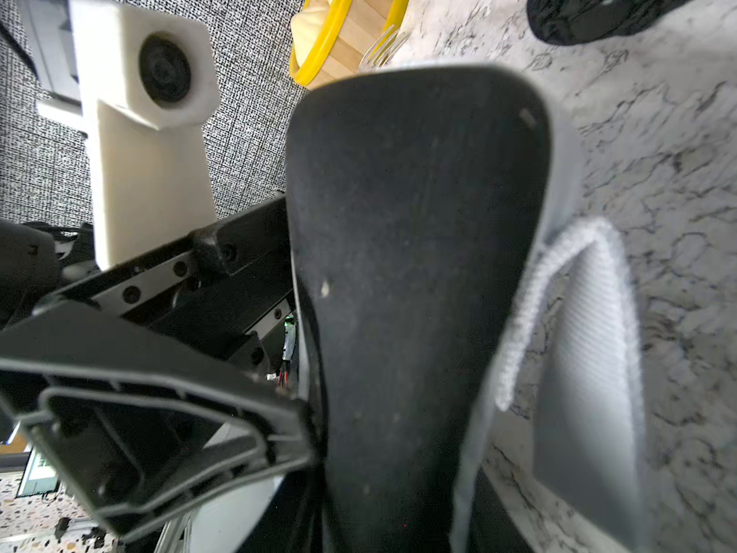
Query: distance from camera to point (x=153, y=261)?
Result: approximately 12.0 cm
Query: distance from camera to point (x=588, y=69)?
Result: approximately 14.2 cm
Query: distance from camera to point (x=695, y=430)?
Result: approximately 9.2 cm
Query: distance from camera to point (x=661, y=52)?
Result: approximately 11.8 cm
Query: distance from camera to point (x=108, y=141)?
Result: approximately 10.1 cm
Query: distance from camera to point (x=281, y=79)?
Result: approximately 49.1 cm
Query: Point (x=665, y=275) — depth?
Result: approximately 10.4 cm
